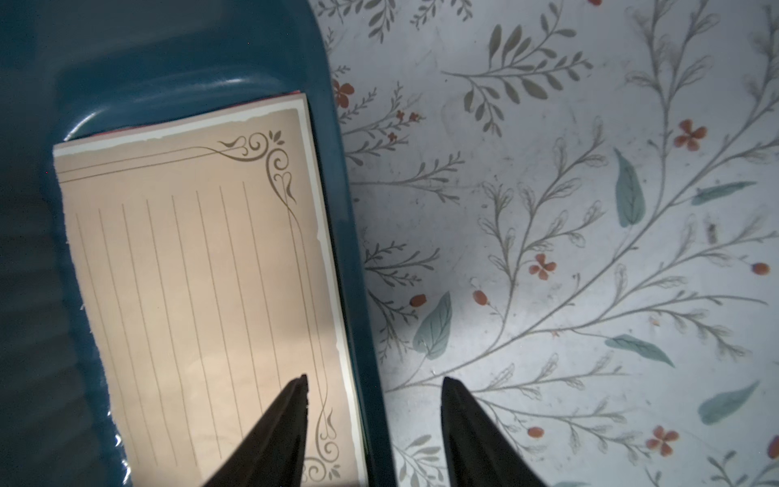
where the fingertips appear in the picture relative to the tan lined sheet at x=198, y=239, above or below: below
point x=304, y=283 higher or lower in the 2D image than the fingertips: higher
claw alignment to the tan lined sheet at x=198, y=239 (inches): left: 3.4, then up: 1.1
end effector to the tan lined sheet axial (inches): 2.1
